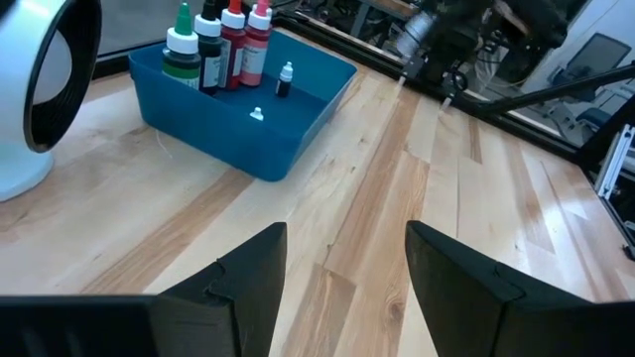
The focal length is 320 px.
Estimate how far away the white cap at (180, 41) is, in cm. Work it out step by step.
Actual span ~ 2.8 cm
Edges: (167, 41), (197, 41)
Apparent span = 197 - 167 = 30 px
Depth = focal length * actual span / apparent span = 320 * 2.8 / 30 = 29.9 cm
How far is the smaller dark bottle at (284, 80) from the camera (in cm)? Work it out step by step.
Actual span ~ 5.2 cm
Edges: (281, 97), (289, 61)
Apparent span = sqrt((289 - 281)**2 + (97 - 61)**2) = 37 px
Depth = focal length * actual span / apparent span = 320 * 5.2 / 37 = 45.0 cm
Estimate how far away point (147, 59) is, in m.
0.319
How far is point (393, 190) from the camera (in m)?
0.392
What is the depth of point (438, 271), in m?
0.082
